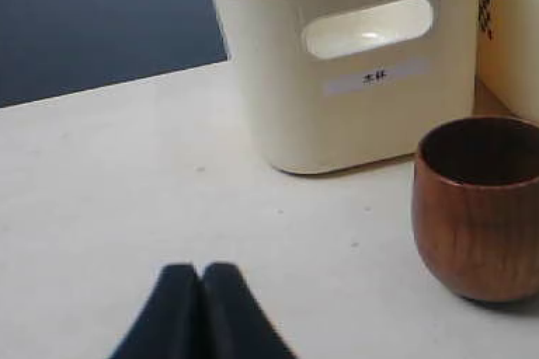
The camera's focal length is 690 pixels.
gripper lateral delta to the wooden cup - 14.0 cm to the right
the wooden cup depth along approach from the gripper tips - 19.6 cm
